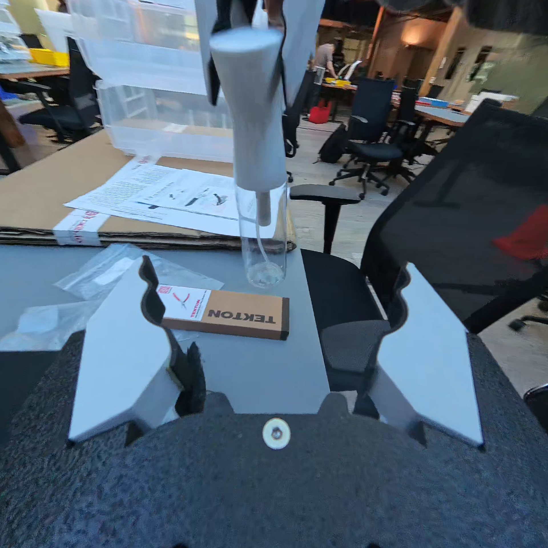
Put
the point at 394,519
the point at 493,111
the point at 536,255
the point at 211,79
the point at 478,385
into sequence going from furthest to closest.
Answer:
the point at 493,111 → the point at 536,255 → the point at 211,79 → the point at 478,385 → the point at 394,519

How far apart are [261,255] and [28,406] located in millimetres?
233

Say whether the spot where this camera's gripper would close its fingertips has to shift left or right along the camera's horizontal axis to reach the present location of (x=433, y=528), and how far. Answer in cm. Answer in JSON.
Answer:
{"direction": "right", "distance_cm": 2.6}

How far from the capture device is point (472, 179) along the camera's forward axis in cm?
53.8

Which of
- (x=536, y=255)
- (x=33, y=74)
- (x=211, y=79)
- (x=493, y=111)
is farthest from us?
(x=33, y=74)

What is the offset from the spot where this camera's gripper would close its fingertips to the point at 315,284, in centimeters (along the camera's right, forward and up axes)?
(14.0, 62.0, -5.2)

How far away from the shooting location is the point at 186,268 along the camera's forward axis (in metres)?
0.425

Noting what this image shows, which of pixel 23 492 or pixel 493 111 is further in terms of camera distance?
pixel 493 111

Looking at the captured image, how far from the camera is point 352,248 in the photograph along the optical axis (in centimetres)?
184.9

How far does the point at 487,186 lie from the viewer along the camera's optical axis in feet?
1.648

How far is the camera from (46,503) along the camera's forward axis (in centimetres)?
4.3

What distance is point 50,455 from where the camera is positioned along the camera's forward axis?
4.9 centimetres

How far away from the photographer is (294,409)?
0.272m

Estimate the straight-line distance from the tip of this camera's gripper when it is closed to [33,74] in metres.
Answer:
2.953

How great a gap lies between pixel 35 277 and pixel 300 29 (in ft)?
1.614

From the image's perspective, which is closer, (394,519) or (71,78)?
(394,519)

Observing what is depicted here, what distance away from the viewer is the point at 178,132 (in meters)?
0.657

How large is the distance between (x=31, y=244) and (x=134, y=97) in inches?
18.33

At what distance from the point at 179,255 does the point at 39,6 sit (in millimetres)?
6810

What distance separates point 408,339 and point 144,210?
54.3cm

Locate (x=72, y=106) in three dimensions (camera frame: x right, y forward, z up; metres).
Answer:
(-1.830, 2.092, 1.528)

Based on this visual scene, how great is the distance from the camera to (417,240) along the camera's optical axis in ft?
2.075

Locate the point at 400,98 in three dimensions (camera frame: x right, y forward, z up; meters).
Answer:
(1.349, 2.450, 1.872)

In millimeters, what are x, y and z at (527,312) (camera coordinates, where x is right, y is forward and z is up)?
(1663, 1509, -254)

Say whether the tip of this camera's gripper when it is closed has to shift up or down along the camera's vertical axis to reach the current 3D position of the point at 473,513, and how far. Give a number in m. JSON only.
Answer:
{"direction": "down", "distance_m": 0.057}

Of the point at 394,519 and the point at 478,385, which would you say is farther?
the point at 478,385

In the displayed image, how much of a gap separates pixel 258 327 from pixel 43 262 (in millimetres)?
397
